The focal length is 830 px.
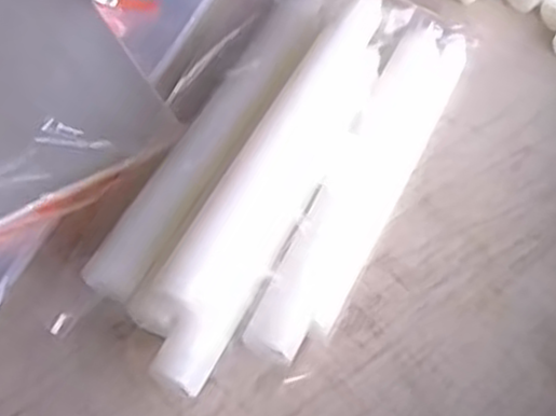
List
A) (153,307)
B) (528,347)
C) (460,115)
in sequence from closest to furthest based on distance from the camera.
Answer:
(153,307)
(528,347)
(460,115)

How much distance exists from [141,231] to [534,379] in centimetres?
18.6

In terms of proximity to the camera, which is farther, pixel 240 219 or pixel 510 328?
pixel 510 328

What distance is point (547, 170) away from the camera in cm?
43.2

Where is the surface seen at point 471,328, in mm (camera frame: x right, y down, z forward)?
(90, 55, 388)

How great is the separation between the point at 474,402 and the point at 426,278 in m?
0.061

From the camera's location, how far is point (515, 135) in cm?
44.4

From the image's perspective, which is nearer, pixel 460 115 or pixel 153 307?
pixel 153 307

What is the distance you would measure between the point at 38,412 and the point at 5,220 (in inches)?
3.52

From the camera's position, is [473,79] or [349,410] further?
[473,79]

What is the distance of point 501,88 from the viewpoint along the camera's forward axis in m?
0.458

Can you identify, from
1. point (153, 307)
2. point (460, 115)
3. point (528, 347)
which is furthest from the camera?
point (460, 115)

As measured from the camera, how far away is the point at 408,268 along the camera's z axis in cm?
40.0

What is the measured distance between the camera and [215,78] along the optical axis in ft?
1.359

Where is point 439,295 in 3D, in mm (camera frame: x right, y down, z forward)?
(77, 41, 396)

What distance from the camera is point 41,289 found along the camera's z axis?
38.5 cm

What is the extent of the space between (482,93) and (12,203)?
25.4cm

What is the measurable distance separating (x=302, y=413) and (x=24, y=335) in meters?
0.127

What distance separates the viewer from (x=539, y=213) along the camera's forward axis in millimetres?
420

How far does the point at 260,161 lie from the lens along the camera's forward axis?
363 mm

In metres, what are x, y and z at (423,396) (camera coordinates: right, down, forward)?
(0.064, 0.082, 0.369)

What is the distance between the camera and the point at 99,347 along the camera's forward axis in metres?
0.370

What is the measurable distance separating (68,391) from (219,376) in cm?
6.4
